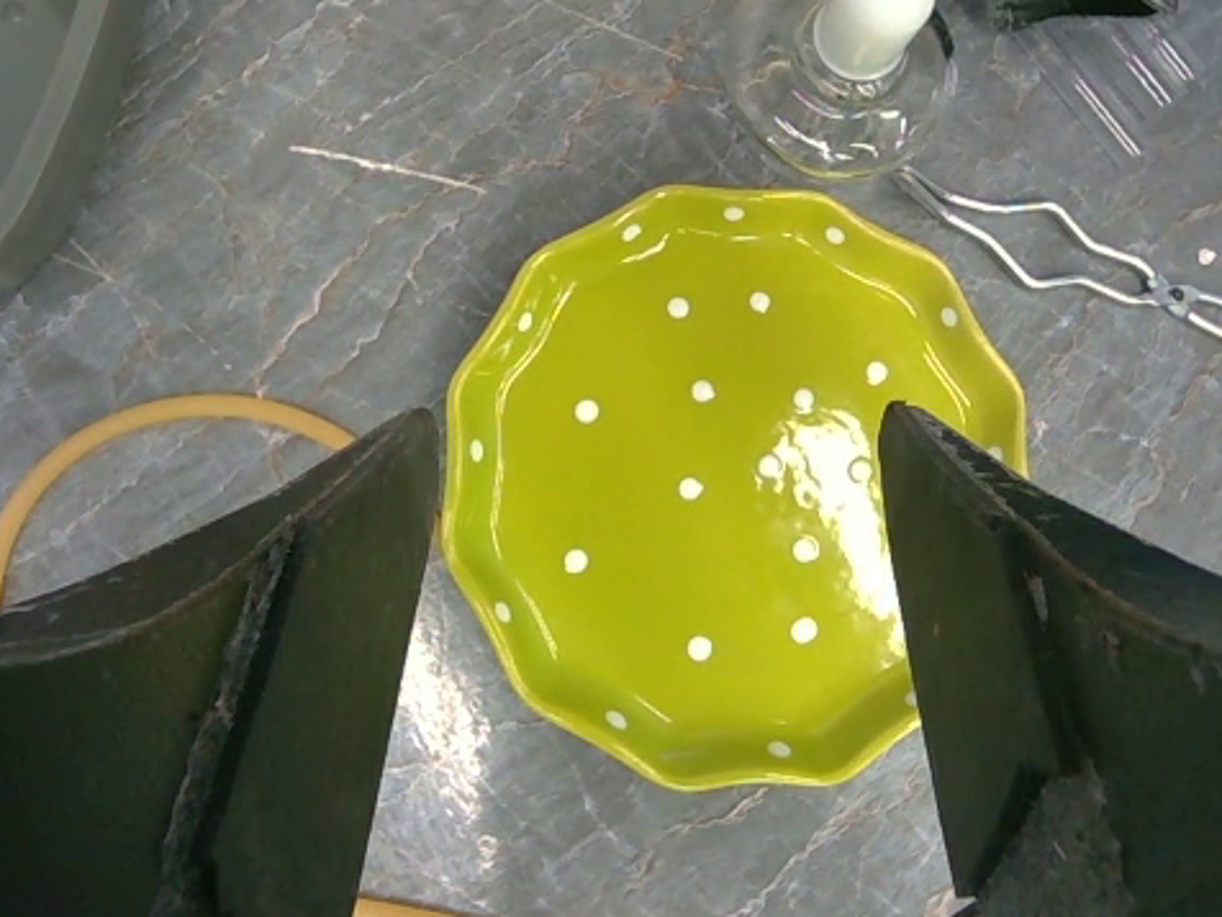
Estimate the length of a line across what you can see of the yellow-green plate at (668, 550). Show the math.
Real span ≈ 18.9 cm
Edge pixels: (601, 745), (833, 205)
Span in the image = √((833 - 601)² + (745 - 205)²) = 588 px
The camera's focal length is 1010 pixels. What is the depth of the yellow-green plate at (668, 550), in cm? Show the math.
Depth = focal length · real span / span in the image = 1010 · 18.9 / 588 = 32.5 cm
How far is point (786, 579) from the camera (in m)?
0.333
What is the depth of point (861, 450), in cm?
34.5
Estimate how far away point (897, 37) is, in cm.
28.6
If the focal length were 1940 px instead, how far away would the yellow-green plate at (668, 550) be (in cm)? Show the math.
Depth = focal length · real span / span in the image = 1940 · 18.9 / 588 = 62.4 cm
